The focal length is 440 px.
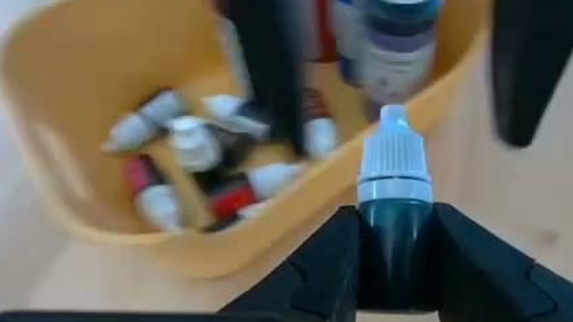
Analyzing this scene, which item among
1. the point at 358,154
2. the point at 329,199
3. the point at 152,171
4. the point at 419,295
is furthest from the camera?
the point at 152,171

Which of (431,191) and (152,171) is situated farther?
(152,171)

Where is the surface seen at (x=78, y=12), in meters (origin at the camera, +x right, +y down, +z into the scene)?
(-0.099, -0.071, 0.222)

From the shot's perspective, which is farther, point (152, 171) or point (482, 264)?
point (152, 171)

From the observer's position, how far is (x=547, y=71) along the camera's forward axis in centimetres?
7.6

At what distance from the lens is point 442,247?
8.6 centimetres

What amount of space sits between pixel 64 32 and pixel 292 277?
0.666ft

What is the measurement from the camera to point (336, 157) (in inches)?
7.06

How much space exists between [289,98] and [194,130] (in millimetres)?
142

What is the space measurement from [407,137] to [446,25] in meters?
0.141

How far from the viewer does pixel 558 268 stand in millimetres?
187

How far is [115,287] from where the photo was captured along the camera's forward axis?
0.216m

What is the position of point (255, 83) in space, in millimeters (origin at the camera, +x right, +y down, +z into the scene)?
(-5, -14, 83)

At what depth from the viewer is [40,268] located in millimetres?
228

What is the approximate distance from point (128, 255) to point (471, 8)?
0.208 m

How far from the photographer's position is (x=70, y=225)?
14.7 centimetres

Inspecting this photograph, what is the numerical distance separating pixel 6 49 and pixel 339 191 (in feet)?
0.527

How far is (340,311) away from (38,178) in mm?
134

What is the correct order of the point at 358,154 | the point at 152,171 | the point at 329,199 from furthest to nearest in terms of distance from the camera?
the point at 152,171
the point at 329,199
the point at 358,154

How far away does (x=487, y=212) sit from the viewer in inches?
8.19

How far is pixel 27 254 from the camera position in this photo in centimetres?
23.3

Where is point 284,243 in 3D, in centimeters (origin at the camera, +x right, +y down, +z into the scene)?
(0.0, 3.9, 21.5)

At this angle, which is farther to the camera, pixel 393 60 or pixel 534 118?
pixel 393 60
